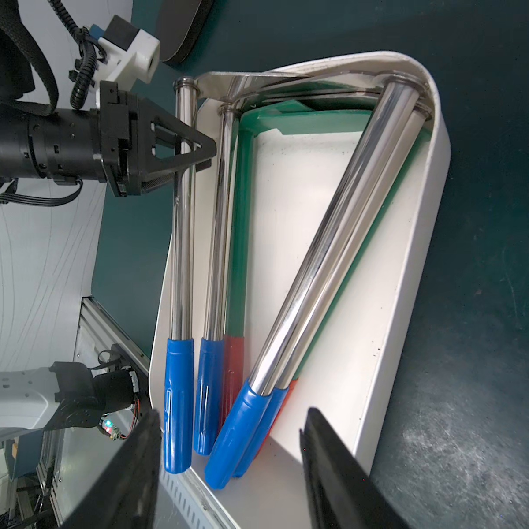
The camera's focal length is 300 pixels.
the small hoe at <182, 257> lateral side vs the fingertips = left
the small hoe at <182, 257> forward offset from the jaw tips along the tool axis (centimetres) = 19.4
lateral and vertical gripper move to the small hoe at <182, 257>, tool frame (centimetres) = left 3.9; down 3.6
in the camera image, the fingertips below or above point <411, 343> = below
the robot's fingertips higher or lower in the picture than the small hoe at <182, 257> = lower
